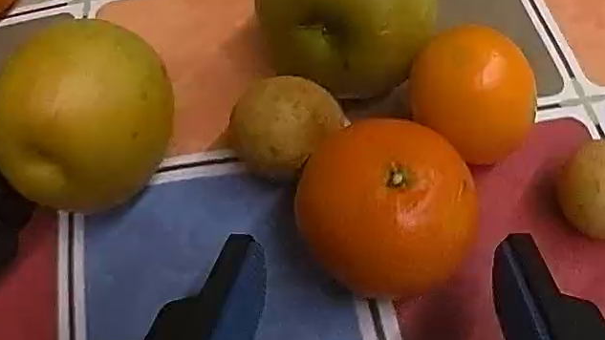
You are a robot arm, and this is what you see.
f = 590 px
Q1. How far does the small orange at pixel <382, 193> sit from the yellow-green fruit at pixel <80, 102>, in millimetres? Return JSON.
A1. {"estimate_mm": 68}

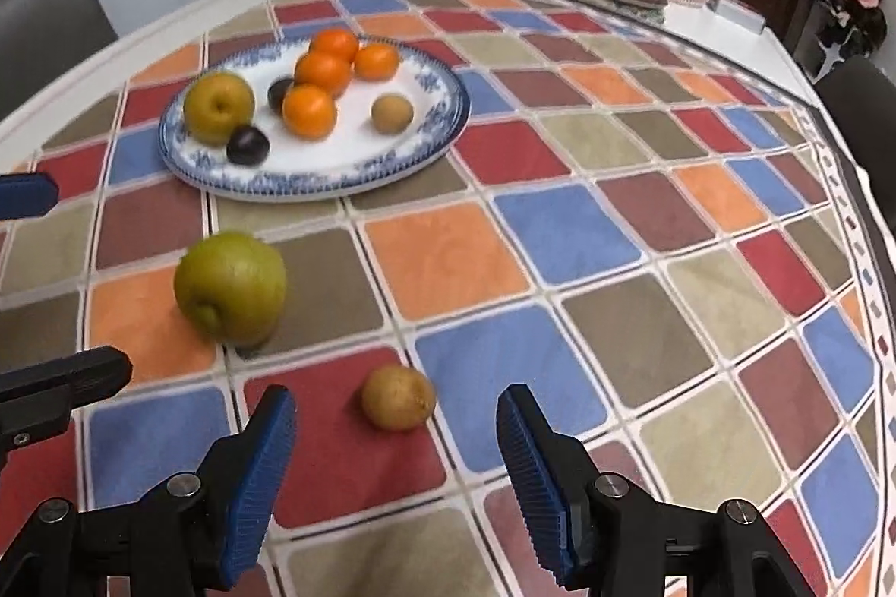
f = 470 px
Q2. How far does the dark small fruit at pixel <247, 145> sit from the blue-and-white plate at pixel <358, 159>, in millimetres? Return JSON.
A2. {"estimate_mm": 66}

